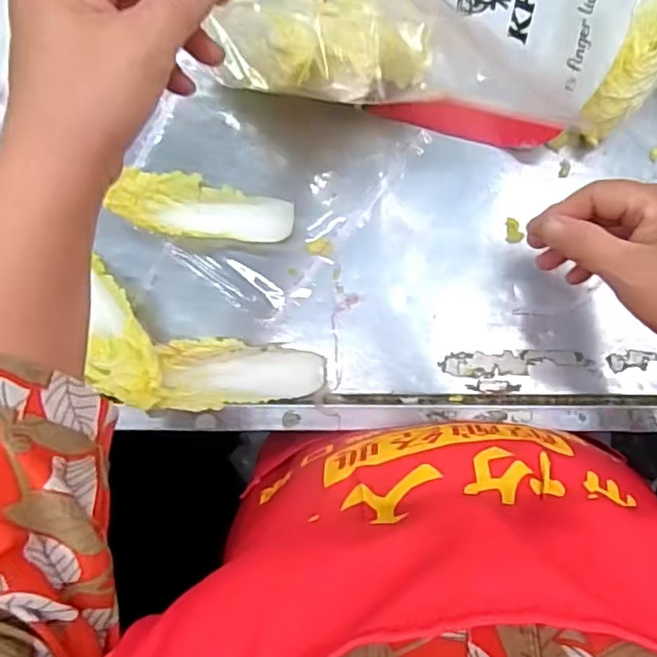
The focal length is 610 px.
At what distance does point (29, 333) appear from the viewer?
0.280 m

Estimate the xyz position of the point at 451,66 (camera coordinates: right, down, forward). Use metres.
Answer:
(0.097, -0.198, 0.470)

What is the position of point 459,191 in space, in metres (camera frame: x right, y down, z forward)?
(0.103, -0.103, 0.462)

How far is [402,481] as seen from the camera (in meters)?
0.309

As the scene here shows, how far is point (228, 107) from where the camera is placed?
48.9 centimetres

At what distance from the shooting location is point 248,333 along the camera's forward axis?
480 mm

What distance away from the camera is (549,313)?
0.454 meters

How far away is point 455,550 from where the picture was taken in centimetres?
19.8

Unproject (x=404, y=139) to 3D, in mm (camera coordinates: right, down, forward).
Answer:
(61, -143, 473)

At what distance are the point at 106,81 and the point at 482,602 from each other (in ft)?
0.811

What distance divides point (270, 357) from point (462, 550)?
0.920 ft

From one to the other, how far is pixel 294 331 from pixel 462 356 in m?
0.129

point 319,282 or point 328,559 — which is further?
point 319,282

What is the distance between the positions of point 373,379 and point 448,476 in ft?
0.537

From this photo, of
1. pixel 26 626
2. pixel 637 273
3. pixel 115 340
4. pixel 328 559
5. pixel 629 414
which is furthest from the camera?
pixel 115 340

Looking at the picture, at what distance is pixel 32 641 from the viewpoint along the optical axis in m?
0.266

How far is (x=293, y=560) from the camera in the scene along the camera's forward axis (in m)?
0.226

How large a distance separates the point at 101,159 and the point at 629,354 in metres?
0.373

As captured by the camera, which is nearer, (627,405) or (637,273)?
(637,273)

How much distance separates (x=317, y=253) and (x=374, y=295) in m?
0.053

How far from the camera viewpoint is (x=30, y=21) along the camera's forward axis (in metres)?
0.277

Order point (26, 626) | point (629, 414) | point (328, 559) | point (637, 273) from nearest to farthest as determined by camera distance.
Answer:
point (328, 559) → point (26, 626) → point (637, 273) → point (629, 414)

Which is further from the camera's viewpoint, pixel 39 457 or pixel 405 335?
pixel 405 335
